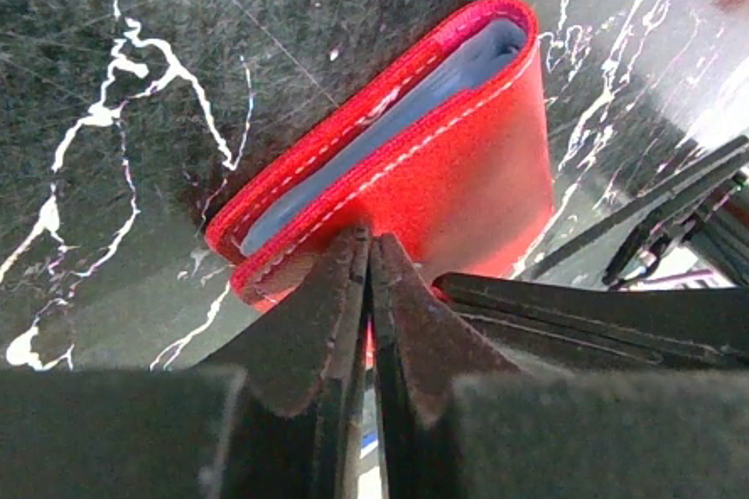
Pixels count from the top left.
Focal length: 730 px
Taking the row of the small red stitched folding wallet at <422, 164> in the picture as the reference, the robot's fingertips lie below it.
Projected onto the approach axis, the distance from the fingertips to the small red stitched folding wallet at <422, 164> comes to 6 mm.
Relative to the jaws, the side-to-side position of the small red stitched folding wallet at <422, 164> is 11 mm right.
